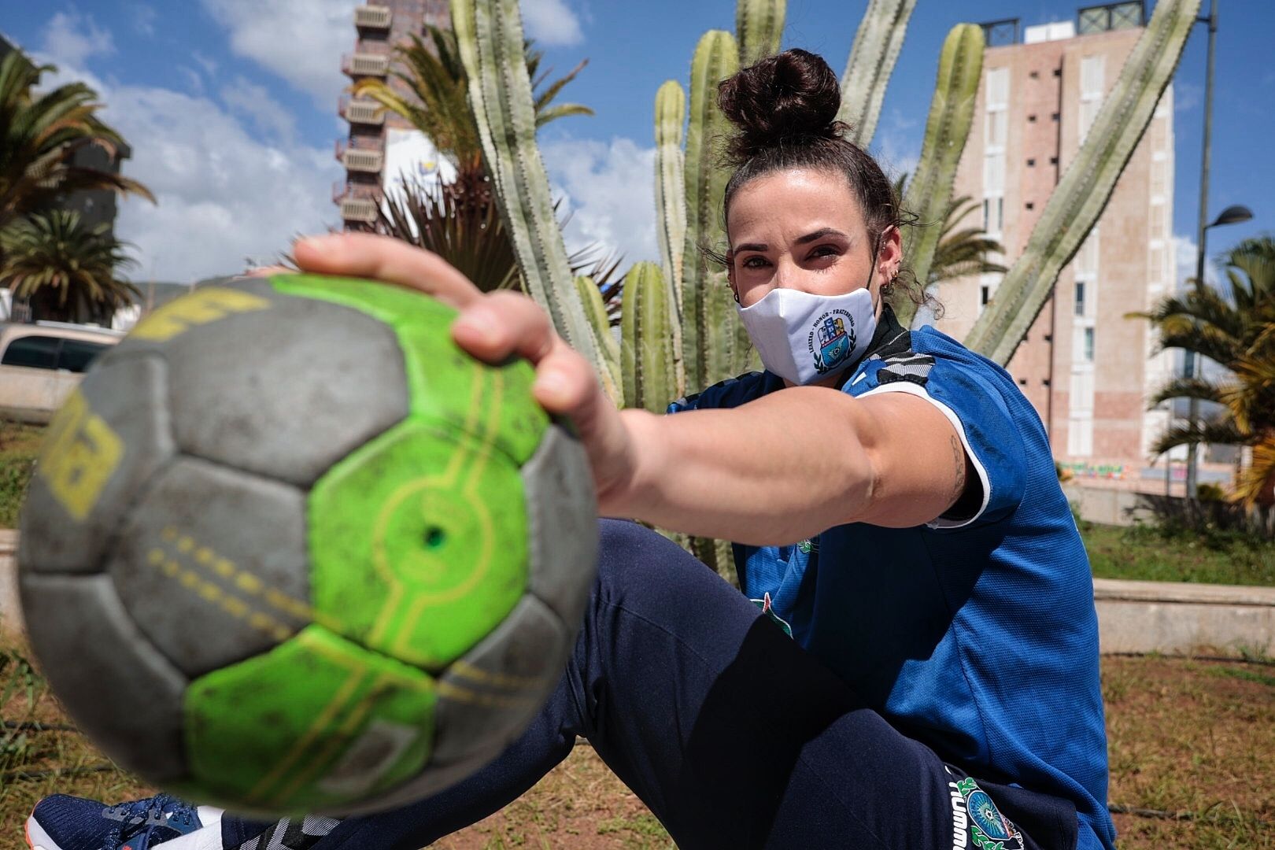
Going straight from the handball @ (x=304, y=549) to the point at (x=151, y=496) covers 4.9 centimeters.
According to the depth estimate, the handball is 36.6 centimeters from the camera.
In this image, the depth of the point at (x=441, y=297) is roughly 41.7 centimeters.
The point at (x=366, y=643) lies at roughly 36.9 centimeters from the camera.
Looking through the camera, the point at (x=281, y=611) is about 36.4 centimeters away.
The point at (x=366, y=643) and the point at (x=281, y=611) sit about 2.6 centimeters from each other.
